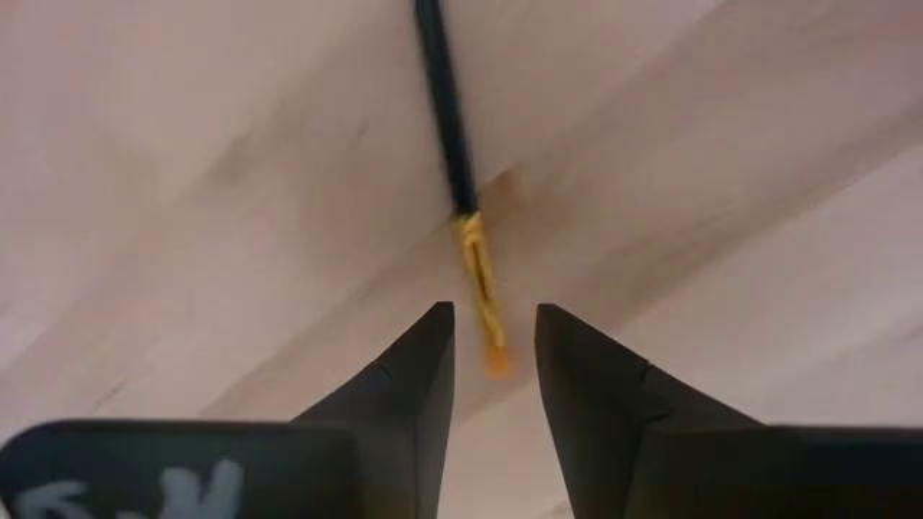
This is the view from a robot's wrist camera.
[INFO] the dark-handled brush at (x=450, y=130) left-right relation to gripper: left
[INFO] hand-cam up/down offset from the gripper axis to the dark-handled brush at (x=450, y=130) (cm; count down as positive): -4.6
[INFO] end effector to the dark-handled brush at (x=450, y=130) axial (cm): 1.6
